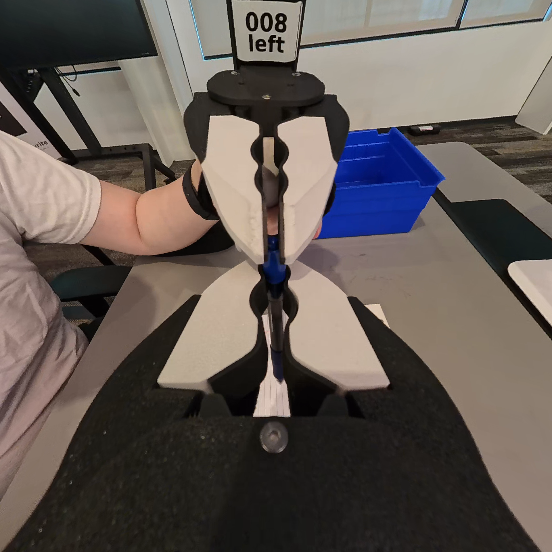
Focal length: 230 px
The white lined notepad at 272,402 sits 0.250 metres from the camera.
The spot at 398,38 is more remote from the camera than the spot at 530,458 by 1.837 metres.
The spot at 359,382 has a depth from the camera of 0.063 metres.
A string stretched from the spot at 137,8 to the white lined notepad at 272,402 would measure 1.657 metres.
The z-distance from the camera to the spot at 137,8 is 1.032 metres.
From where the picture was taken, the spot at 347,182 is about 0.531 metres away.
